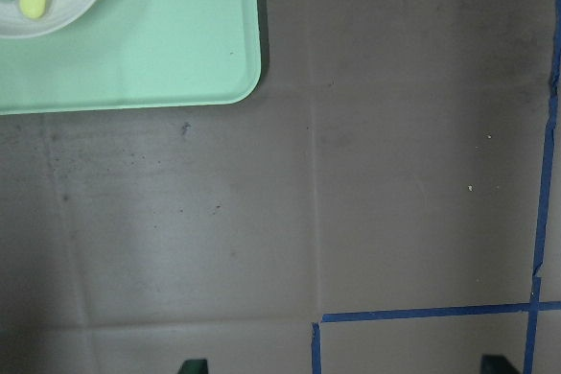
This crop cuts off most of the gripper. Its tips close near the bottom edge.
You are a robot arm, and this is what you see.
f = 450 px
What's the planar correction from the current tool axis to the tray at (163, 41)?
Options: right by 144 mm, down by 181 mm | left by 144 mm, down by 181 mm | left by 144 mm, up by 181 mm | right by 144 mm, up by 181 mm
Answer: left by 144 mm, up by 181 mm
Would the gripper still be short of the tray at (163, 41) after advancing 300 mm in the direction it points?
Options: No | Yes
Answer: No
